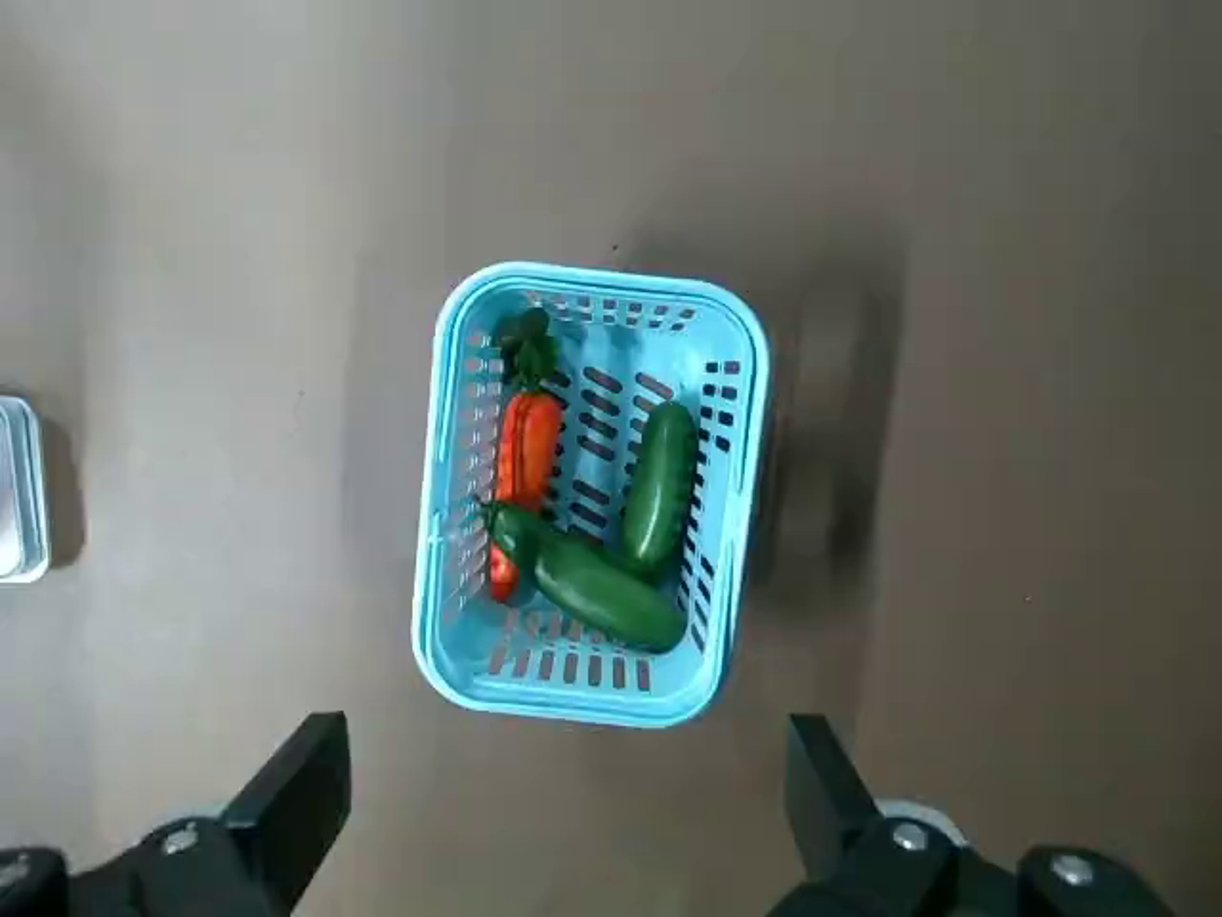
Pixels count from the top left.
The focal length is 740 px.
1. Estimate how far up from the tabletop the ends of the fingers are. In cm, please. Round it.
44 centimetres
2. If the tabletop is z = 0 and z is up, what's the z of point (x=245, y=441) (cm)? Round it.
0 centimetres
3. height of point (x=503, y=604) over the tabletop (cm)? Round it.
2 centimetres
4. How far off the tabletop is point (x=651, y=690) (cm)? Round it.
13 centimetres
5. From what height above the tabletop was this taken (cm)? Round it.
59 centimetres
